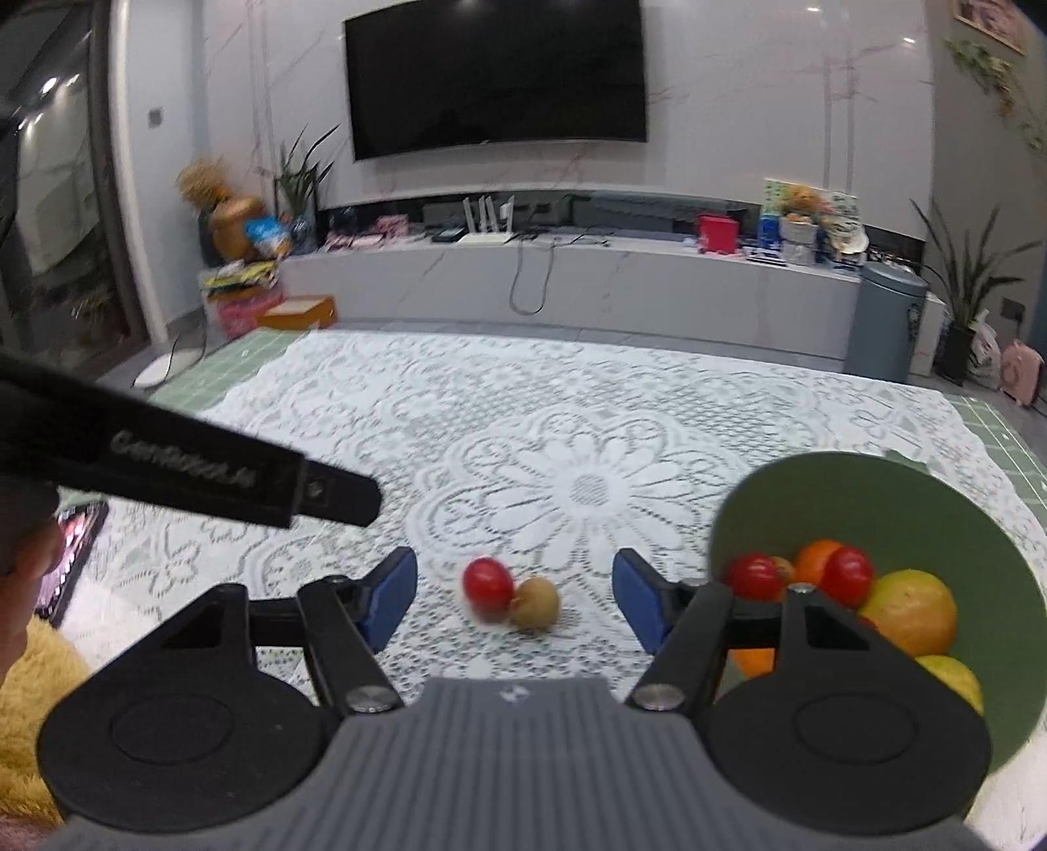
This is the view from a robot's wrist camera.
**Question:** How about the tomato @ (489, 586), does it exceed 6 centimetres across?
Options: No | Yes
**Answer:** No

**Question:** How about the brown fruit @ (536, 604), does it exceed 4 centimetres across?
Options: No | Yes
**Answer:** No

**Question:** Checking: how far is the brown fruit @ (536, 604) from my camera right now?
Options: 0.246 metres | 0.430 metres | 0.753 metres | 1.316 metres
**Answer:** 0.246 metres

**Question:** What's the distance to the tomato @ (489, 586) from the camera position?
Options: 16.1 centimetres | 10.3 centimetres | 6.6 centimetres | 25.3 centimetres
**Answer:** 25.3 centimetres

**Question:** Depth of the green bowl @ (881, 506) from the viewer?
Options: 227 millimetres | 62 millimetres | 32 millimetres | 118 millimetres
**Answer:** 227 millimetres

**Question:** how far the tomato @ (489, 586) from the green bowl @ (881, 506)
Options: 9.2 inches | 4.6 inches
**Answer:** 9.2 inches

